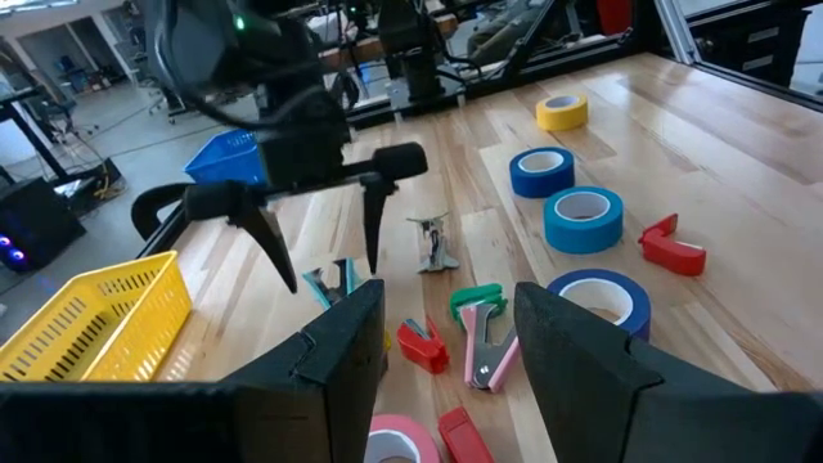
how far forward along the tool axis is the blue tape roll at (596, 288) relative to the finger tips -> about 14.3 cm
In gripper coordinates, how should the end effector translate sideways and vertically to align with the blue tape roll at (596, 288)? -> right by 10.6 cm, down by 6.8 cm
